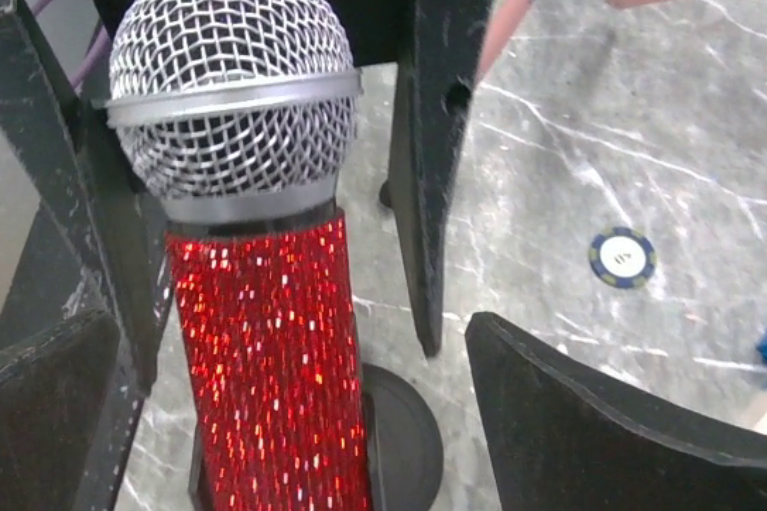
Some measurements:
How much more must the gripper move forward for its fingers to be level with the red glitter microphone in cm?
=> 0.9 cm
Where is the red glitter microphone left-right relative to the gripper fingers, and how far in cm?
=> 0.7 cm left
